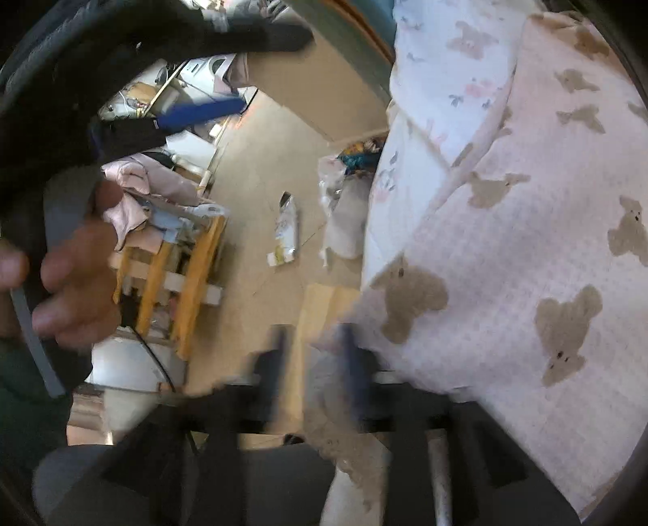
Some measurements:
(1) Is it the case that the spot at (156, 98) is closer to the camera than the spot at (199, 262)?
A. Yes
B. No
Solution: B
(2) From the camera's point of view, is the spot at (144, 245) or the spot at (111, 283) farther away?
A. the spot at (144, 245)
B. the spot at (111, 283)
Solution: A
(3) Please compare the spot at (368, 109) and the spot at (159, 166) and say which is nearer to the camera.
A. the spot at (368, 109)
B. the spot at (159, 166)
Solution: A
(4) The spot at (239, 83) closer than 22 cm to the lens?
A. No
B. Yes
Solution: A
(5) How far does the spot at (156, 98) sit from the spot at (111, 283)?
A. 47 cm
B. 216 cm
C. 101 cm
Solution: B
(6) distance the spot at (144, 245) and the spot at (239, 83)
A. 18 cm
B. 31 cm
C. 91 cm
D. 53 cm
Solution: C
